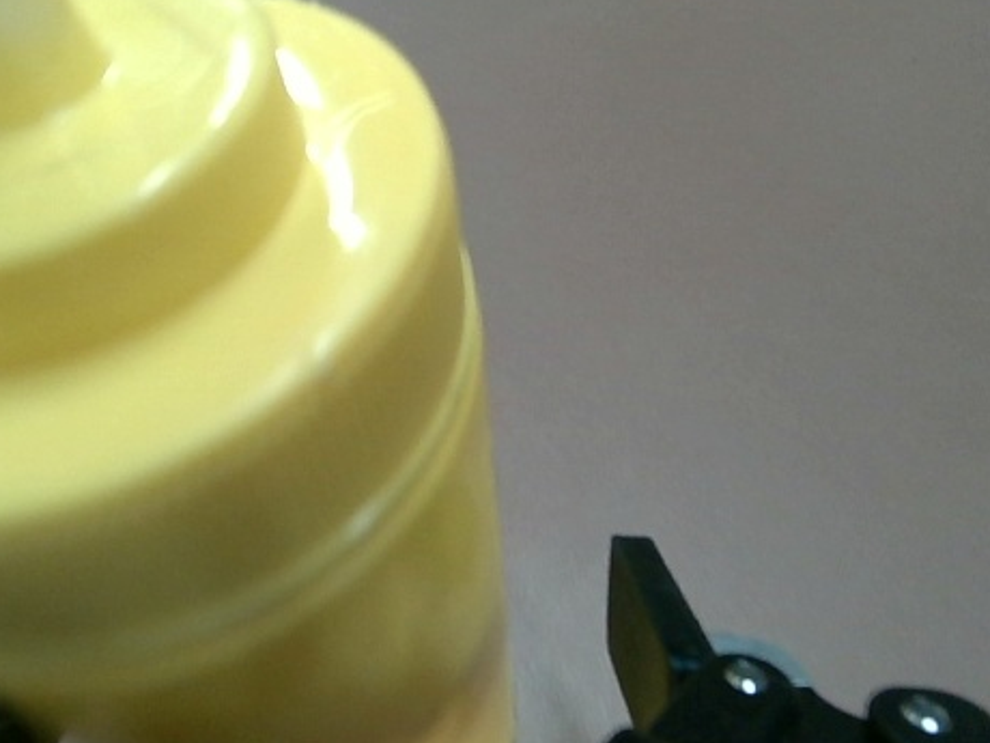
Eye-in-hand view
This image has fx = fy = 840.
State whether the yellow squeeze bottle at 108,375 appears to the right or left of the fingertips in the image.
left
Down or up in the image: which way moves the gripper toward the yellow squeeze bottle at 108,375?
up
